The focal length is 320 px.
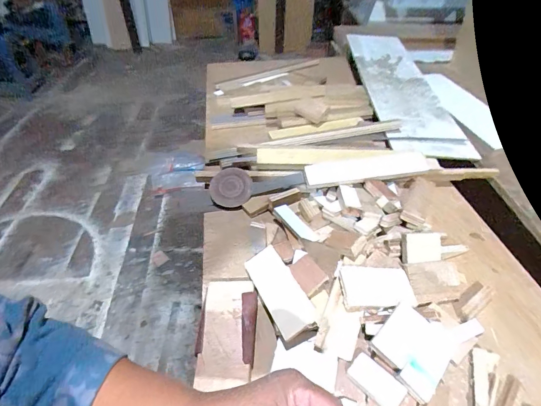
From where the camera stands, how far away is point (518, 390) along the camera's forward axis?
0.401 m

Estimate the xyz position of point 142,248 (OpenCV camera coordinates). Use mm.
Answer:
(-615, 220, 1541)

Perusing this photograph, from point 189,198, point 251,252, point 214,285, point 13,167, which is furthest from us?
point 13,167

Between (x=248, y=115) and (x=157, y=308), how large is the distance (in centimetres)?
92.3

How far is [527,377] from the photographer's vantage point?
0.412 meters

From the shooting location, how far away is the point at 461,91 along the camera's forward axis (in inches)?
34.20

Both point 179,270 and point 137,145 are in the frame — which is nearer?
point 179,270

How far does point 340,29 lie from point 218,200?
4.294 ft

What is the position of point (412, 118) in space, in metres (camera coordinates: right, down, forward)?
(0.352, -0.209, 0.796)

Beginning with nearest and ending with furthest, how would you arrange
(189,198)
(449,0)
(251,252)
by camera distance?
(251,252)
(449,0)
(189,198)

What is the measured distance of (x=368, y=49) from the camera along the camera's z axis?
1.059 m

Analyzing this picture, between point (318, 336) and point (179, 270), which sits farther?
point (179, 270)

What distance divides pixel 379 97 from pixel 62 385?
86.5 centimetres

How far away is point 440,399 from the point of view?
382mm

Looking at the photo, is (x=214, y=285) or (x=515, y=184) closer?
(x=214, y=285)

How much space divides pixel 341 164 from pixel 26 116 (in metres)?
2.248

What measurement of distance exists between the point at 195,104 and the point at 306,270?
2.127 meters

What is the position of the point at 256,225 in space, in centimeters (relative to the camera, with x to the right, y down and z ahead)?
(-2.2, 3.6, 52.1)

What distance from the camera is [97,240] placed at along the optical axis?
1586 millimetres

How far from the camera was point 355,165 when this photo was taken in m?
0.630

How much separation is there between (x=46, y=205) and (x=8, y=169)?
1.454ft

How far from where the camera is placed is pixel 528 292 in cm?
50.3

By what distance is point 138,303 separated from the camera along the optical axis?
1.359 metres
